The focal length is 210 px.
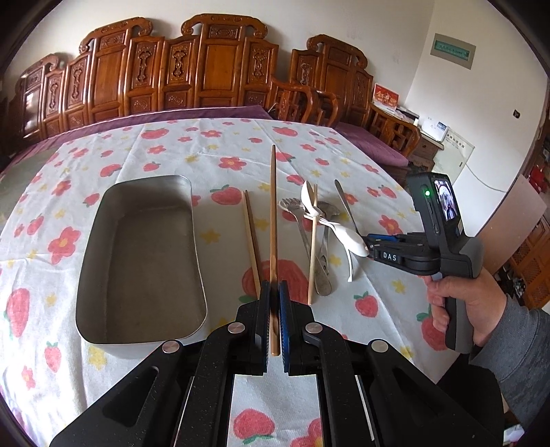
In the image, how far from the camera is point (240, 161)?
409 mm

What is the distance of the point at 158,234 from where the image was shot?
0.244 metres

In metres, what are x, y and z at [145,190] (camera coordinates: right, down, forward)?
(-0.175, -0.059, 0.245)

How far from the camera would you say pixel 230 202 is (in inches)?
12.39

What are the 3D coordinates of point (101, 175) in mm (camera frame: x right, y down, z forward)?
(-342, -116, 303)

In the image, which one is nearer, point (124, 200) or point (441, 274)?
point (441, 274)

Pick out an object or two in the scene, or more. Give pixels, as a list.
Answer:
- green-framed sign [451,50]
- dark grey pistol handle [459,303]
- plain pale wall [395,31]

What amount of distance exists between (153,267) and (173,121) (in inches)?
20.77

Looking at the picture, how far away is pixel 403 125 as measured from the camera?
1.083 metres

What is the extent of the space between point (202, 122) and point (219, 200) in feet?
1.257

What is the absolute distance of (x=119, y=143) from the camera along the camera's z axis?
0.399 meters

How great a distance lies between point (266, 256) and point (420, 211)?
0.605ft

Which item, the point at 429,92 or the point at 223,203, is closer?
the point at 223,203

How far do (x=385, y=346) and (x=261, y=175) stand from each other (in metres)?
0.363

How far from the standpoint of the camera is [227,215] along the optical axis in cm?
29.3

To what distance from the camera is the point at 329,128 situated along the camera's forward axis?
28.83 inches

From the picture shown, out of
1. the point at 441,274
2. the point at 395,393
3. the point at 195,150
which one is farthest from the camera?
the point at 195,150

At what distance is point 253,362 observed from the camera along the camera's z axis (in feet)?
0.207
